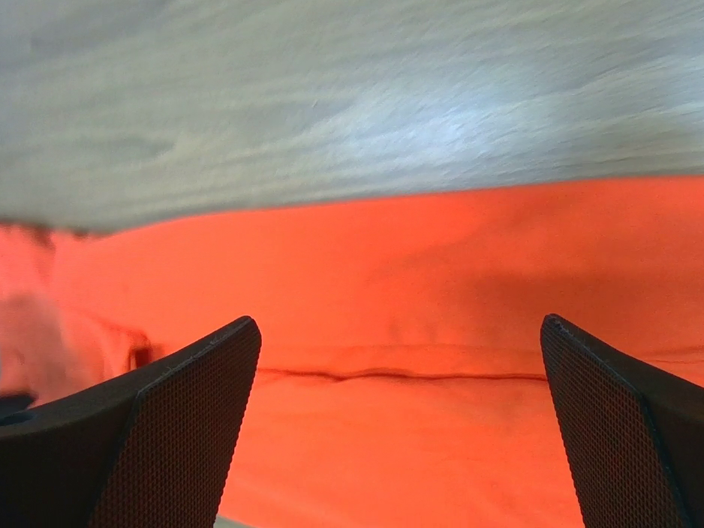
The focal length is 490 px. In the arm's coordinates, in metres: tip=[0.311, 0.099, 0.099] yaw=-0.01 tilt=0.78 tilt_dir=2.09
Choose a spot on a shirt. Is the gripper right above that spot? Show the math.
Shirt: at (497, 303)
Going straight down, the gripper lands at: (491, 268)
Gap right in the picture: about 0.003 m
Gap up in the picture: about -0.017 m
Picture right, in the arm's axes = (cos(yaw), sin(yaw)) = (cos(-0.01), sin(-0.01)) = (1.000, -0.010)
Picture up, in the arm's axes = (-sin(yaw), cos(yaw)) = (0.010, 1.000)
Move = gap right * picture right + gap up * picture up = 0.003 * (1.000, -0.010) + (-0.017) * (0.010, 1.000) = (0.003, -0.017) m
Goal = tip + move = (0.311, 0.099) + (0.003, -0.017) = (0.314, 0.082) m
Length of the move = sqrt(0.003^2 + (-0.017)^2) = 0.017 m
Lined up (within 0.02 m)? 0.017 < 0.02, so yes
